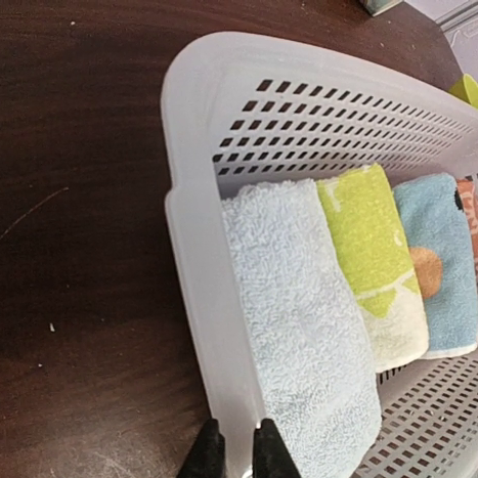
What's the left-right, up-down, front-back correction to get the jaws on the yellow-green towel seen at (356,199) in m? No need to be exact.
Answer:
right: 0.07; up: 0.04; forward: 0.13
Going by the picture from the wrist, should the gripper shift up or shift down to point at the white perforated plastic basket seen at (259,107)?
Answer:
up
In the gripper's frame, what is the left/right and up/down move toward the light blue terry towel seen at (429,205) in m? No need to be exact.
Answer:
right: 0.14; up: 0.03
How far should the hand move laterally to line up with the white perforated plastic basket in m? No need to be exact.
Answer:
right: 0.01
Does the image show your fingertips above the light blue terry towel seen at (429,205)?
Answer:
no
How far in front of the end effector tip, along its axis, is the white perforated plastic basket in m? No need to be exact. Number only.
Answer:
0.10
